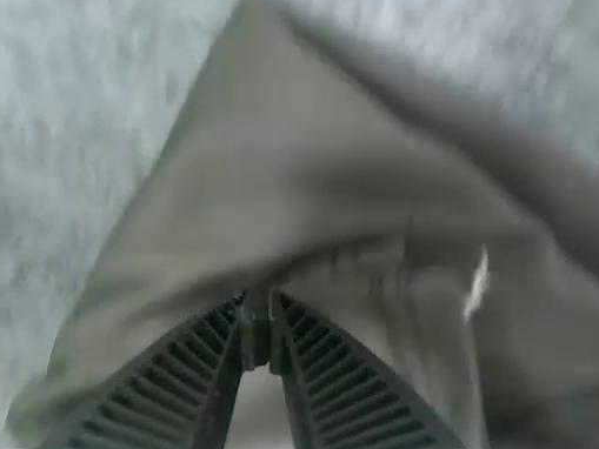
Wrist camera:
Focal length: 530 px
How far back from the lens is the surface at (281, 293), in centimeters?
Maybe 13.3 centimeters.

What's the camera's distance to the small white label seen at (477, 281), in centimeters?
Approximately 14.8 centimeters.

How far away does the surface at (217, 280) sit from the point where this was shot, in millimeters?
About 140 millimeters from the camera.

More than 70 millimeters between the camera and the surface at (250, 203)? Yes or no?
Yes

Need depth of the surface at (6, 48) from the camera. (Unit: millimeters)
Estimated at 154 millimeters.

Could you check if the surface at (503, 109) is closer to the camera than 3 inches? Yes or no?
No

